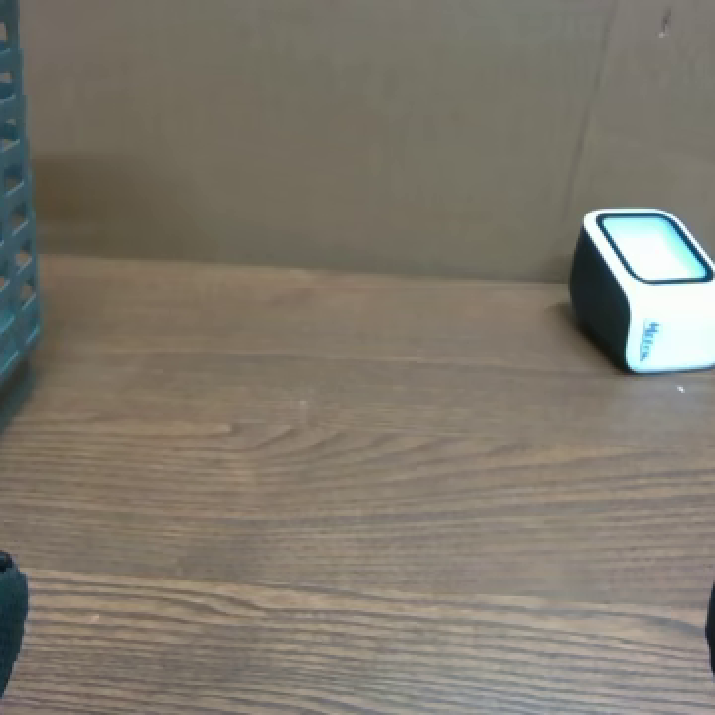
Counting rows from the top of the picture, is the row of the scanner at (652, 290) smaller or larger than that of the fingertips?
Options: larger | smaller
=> smaller
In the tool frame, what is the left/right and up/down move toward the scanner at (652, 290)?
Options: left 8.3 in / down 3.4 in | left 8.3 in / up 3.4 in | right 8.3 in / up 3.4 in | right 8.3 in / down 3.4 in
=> right 8.3 in / down 3.4 in
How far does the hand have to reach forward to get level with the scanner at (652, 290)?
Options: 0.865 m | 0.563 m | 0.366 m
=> 0.366 m
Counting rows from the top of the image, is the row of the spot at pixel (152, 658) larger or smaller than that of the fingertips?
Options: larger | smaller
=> larger
